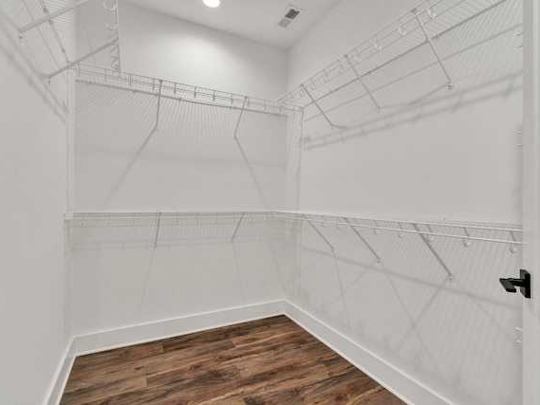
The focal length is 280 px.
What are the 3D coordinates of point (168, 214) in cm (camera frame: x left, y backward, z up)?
(86, -237, -10)

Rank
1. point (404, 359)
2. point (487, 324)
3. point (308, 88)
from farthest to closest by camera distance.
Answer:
point (308, 88), point (404, 359), point (487, 324)

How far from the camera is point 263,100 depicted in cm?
249

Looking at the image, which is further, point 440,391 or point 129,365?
point 129,365

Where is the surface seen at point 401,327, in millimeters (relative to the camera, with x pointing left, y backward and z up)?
(-790, -1621, -748)

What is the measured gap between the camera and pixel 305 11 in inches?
89.0

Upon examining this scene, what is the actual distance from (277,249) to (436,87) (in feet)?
6.38

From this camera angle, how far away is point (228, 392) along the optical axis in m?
1.67

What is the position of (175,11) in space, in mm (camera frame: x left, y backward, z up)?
(780, -2305, 1578)

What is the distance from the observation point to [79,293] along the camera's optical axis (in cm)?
209

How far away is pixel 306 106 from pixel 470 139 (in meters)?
1.55

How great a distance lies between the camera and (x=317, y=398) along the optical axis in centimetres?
160

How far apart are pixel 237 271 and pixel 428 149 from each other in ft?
6.24

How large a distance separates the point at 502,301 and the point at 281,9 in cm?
244

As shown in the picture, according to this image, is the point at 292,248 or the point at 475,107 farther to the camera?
the point at 292,248

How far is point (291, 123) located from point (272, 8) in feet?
3.23

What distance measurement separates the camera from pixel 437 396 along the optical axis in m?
1.40

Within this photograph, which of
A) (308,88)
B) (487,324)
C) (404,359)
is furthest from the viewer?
(308,88)

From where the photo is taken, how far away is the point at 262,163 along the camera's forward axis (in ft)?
9.01

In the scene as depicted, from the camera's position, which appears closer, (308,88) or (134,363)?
(134,363)

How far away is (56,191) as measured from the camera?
1603 mm

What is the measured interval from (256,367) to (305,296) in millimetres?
825

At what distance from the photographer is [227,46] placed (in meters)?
2.58
